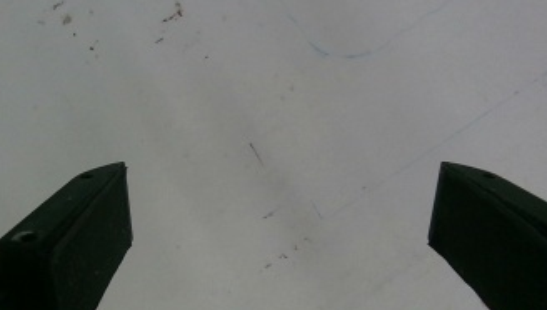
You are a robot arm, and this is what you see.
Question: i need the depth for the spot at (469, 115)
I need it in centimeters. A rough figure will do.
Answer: 23 centimeters

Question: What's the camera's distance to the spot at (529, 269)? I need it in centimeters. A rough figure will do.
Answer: 7 centimeters

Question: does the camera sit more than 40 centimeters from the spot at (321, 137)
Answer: no

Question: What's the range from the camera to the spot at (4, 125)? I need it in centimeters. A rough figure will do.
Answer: 21 centimeters

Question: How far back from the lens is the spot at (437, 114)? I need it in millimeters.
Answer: 232 millimeters

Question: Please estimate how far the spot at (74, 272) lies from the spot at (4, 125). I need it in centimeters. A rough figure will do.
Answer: 20 centimeters

